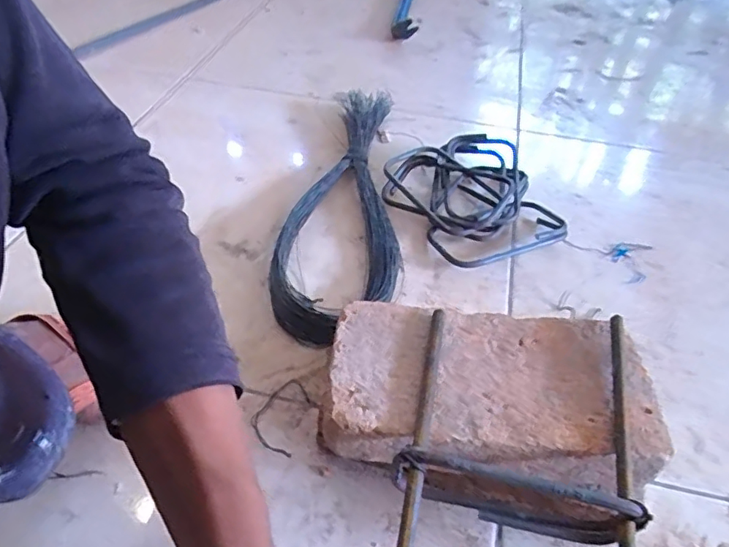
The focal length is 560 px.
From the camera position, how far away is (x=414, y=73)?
87.9 centimetres

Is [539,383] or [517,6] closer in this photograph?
[539,383]

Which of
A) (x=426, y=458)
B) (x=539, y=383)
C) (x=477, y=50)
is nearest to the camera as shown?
(x=426, y=458)

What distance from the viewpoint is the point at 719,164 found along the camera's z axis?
2.453 ft

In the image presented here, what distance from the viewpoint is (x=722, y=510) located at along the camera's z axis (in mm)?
404

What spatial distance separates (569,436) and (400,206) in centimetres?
34.7

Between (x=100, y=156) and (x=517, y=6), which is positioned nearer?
(x=100, y=156)

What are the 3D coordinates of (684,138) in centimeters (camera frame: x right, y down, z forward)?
(46.6, -19.7, 81.2)

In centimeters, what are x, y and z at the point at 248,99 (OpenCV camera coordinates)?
(-16.1, -24.0, 76.9)

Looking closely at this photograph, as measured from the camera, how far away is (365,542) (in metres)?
0.38

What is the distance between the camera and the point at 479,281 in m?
0.56

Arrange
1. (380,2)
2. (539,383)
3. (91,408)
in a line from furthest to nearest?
(380,2)
(91,408)
(539,383)

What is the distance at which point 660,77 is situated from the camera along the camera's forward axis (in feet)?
3.04

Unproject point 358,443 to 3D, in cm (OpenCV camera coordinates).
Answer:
(-0.4, 10.5, 34.3)

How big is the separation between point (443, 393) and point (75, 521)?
0.860 ft

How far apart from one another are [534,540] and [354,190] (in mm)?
395

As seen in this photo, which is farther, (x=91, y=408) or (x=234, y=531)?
(x=91, y=408)

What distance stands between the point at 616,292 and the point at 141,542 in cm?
46.4

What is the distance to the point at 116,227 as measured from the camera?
24.6 cm

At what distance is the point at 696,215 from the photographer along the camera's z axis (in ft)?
2.20

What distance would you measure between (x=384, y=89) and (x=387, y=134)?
0.359 ft

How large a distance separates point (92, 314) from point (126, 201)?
0.171 feet

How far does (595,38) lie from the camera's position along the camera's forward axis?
3.342 feet
